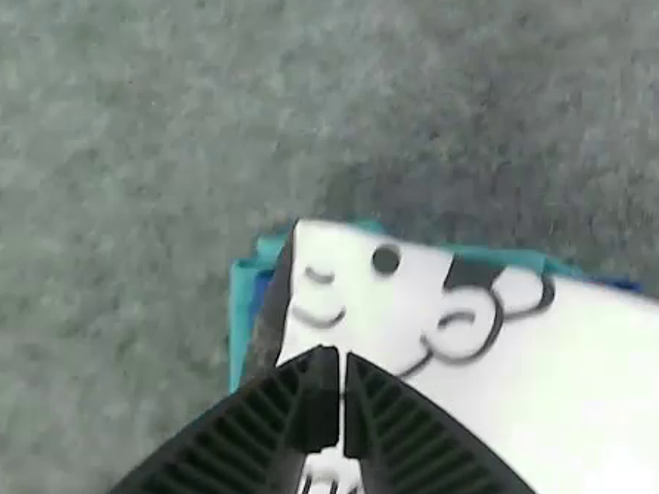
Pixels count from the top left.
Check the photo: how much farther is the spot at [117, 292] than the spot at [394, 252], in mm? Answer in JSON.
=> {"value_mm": 57}
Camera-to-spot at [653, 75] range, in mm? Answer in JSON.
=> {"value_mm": 296}
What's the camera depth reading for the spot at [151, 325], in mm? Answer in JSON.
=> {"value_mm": 270}
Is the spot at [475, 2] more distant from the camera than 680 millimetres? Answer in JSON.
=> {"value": false}
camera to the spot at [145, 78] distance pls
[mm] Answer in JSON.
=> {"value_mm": 277}
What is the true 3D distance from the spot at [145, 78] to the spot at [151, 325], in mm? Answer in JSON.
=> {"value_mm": 99}
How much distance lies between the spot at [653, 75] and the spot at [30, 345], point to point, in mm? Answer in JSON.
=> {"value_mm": 289}
